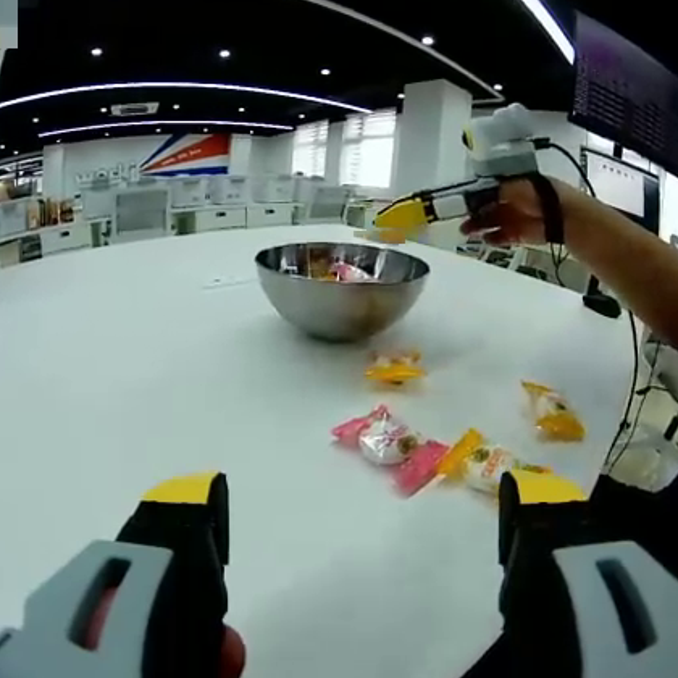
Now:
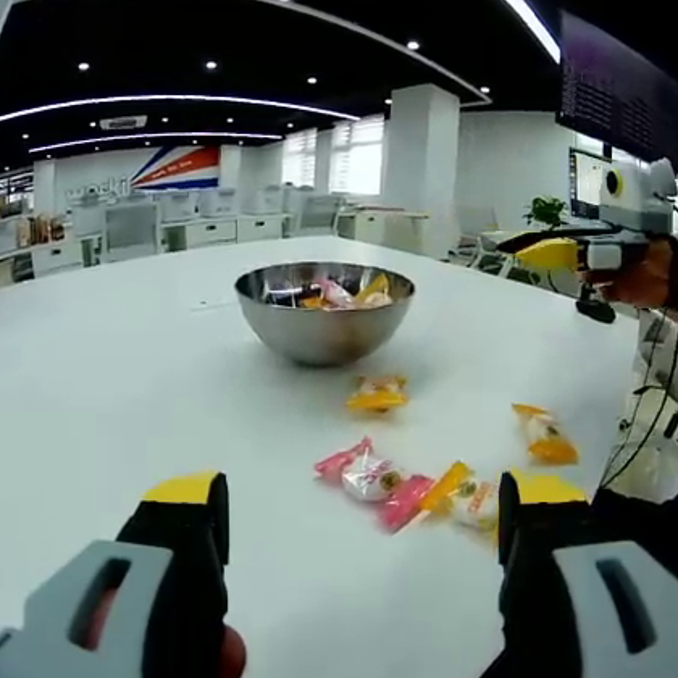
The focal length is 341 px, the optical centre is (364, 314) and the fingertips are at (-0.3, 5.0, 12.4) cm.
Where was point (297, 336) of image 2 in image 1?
[316, 308]
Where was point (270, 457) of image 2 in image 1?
[286, 425]
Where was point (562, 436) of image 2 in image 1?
[570, 412]
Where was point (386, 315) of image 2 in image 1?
[402, 292]
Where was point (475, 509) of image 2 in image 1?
[488, 474]
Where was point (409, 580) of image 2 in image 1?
[424, 542]
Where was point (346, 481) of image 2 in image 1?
[363, 445]
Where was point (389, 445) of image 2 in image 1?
[405, 413]
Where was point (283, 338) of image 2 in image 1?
[301, 310]
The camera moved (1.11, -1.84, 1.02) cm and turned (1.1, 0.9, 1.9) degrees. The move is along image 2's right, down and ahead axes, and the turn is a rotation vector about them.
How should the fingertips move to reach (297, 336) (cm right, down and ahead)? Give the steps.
In image 1: (316, 308)
Lens distortion: small
With the camera's turn undone = (316, 308) rotated by (-1.1, -0.9, -1.9) degrees = (310, 316)
Disparity in y = 316 - 336 = -20 px
Pixels from centre = 316 - 314 = 2 px
Depth = (focal length * move down - pixels from centre * move ahead) / disparity = (341 * (-1.84) - 2 * 1.02) / (-20) = (-627.44 - 2.04) / (-20) = -629.48 / (-20) = 31.5 cm
Right of the camera = (x - centre x) * depth / focal length = (297 - 364) * 31.5 / 341 = -6.2 cm
Down from the camera = (y - centre y) * depth / focal length = (336 - 314) * 31.5 / 341 = 2.0 cm
From the fingertips = (right, down, depth) - fingertips = (-6.2, 2.0, 31.5) - (-0.3, 5.0, 12.4) = (-5.9, -3.0, 19.1) cm
Between the fingers? no
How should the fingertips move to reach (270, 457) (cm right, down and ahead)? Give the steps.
In image 1: (286, 425)
Lens distortion: too large to triangulate
Estimated depth ≈ 23.7 cm
Right of the camera ≈ -7.2 cm
Down from the camera ≈ 10.9 cm
From the fingertips = (right, down, depth) - fingertips = (-7.2, 10.9, 23.7) - (-0.3, 5.0, 12.4) = (-6.9, 5.9, 11.3) cm
Between the fingers? no
